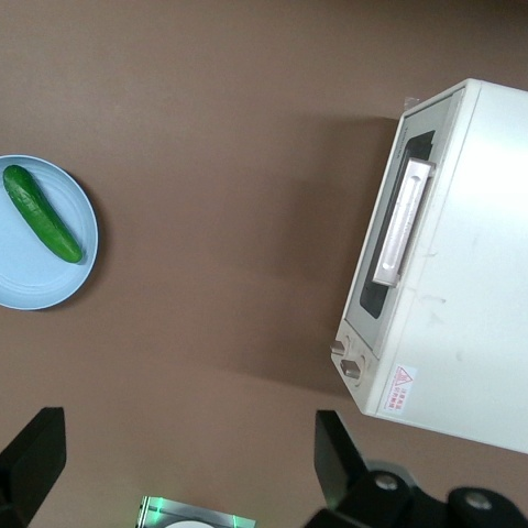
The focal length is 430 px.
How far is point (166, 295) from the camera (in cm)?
65.4
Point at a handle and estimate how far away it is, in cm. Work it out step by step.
Pixel: (419, 169)
Endpoints: (382, 284), (421, 159)
Apparent size = sqrt((421 - 382)^2 + (284 - 159)^2) = 131 px
Physical size ≈ 13.3 cm
Distance from the camera = focal length * physical size / apparent size = 430 * 13.3 / 131 = 43.7 cm
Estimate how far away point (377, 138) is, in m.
0.608
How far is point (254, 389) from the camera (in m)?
0.675
